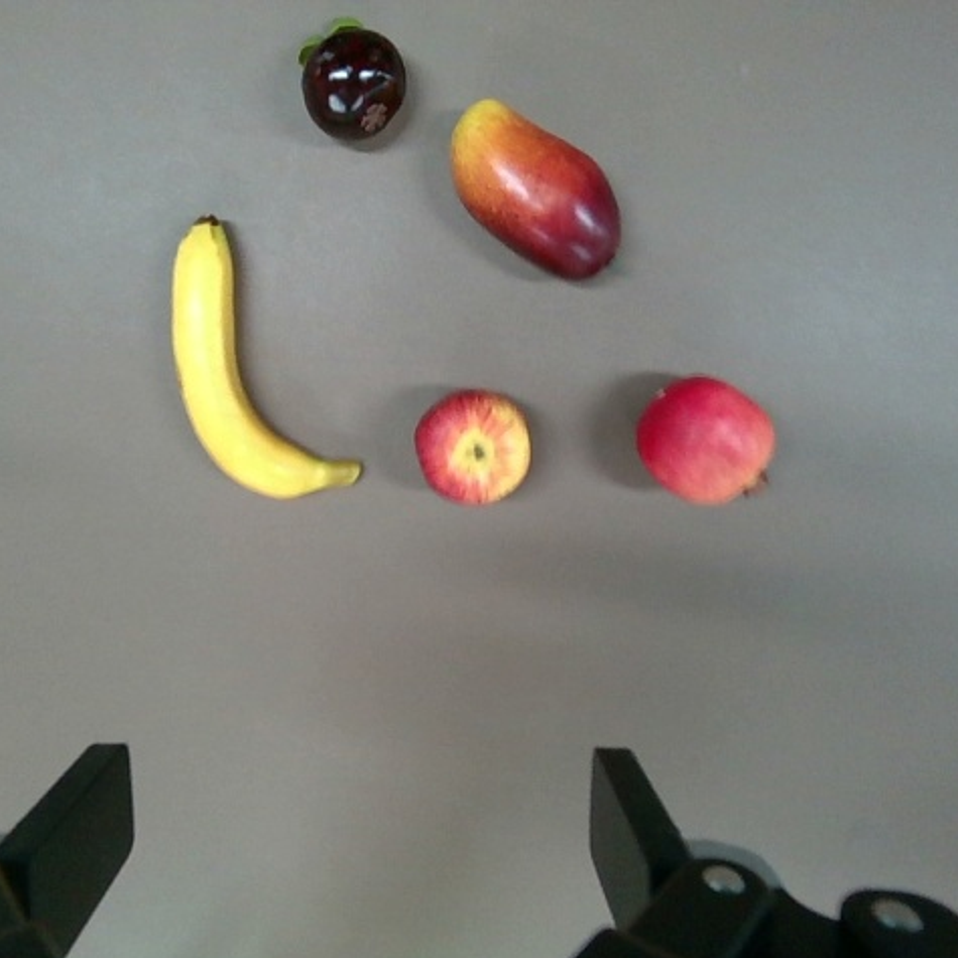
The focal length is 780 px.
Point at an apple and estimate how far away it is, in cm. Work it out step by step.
Location: (472, 438)
Opposite edges: (416, 446), (529, 446)
Size in the image = 529 − 416 = 113 px
Real size ≈ 6.8 cm
Depth = focal length × real size ÷ size in the image = 780 × 6.8 ÷ 113 = 46.9 cm
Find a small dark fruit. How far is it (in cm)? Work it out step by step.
Location: (355, 79)
Opposite edges: (302, 82), (405, 76)
Size in the image = √((405 − 302)² + (82 − 76)²) = 103 px
Real size ≈ 5.9 cm
Depth = focal length × real size ÷ size in the image = 780 × 5.9 ÷ 103 = 44.7 cm
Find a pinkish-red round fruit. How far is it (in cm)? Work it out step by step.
Location: (706, 442)
Opposite edges: (659, 393), (755, 490)
Size in the image = √((755 − 659)² + (490 − 393)²) = 136 px
Real size ≈ 8.3 cm
Depth = focal length × real size ÷ size in the image = 780 × 8.3 ÷ 136 = 47.6 cm
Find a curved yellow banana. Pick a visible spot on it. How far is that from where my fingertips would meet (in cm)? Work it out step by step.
Where the fingertips would meet: at (360, 788), depth ≈ 16.4 cm
Curved yellow banana: at (234, 434), depth ≈ 50.0 cm
Forward = object depth − fingertip depth = 50.0 − 16.4 = 33.6 cm
Right of the fingertips ≈ -10.1 cm
Down from the fingertips ≈ -9.9 cm
Total distance = √(forward² + right² + down²) = √(33.6² + (-10.1)² + (-9.9)²) = 36.5 cm
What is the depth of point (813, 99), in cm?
47.1
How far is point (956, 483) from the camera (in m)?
0.520
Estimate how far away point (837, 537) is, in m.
0.533
